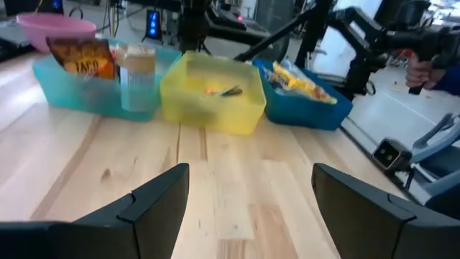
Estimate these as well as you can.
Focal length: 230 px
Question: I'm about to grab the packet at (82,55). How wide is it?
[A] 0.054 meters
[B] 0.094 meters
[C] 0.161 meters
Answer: A

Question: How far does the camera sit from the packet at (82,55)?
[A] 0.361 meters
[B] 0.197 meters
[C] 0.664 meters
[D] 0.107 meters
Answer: A

